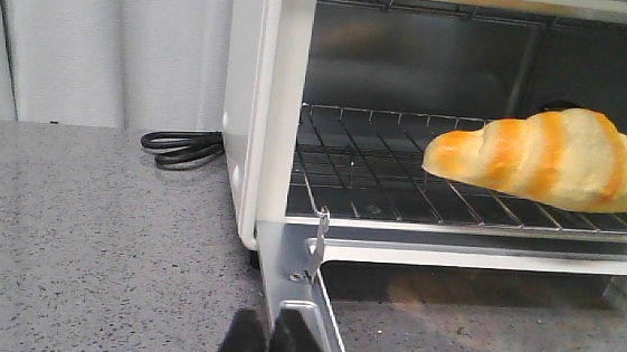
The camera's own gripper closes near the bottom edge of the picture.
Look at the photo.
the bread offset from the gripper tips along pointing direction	19.6 cm
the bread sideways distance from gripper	right by 16.3 cm
